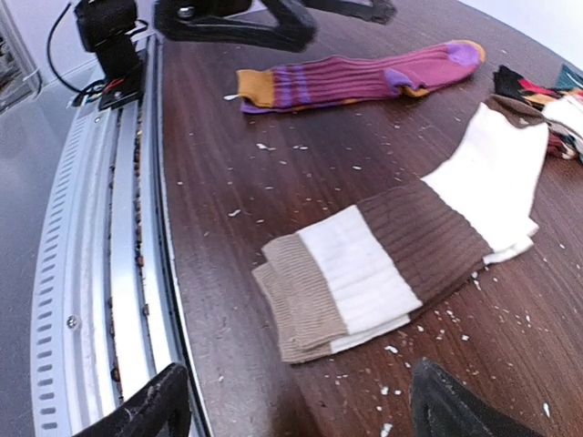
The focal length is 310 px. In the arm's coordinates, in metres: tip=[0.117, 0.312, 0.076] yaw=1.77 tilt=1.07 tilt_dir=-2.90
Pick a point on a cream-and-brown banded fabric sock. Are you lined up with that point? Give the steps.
Cream-and-brown banded fabric sock: pixel (342, 281)
Spot straight below the gripper: (311, 397)
Gap right in the image ≈ 0.021 m
Gap up in the image ≈ 0.065 m
Image right, in the arm's axes = (cos(yaw), sin(yaw)) = (cos(1.77), sin(1.77)) = (-0.198, 0.980)
Image up, in the arm's axes = (-sin(yaw), cos(yaw)) = (-0.980, -0.198)
Move = gap right × image right + gap up × image up = 0.021 × (-0.198, 0.980) + 0.065 × (-0.980, -0.198) = (-0.068, 0.008) m
Target = tip + move = (0.117, 0.312) + (-0.068, 0.008) = (0.049, 0.320) m
Distance to move = √((-0.068)² + 0.008²) = 0.068 m
Lined up (within 0.02 m)? 0.068 ≥ 0.02, so no
